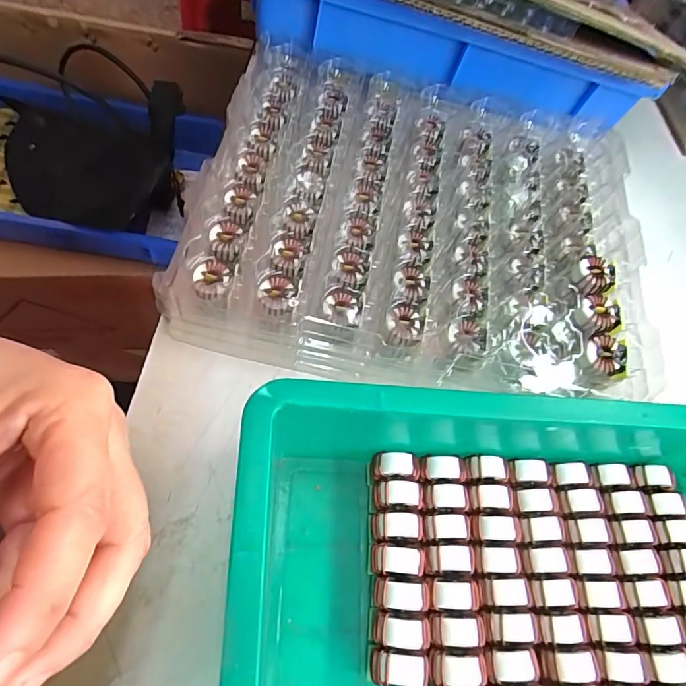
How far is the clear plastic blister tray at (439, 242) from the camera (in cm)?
32.6
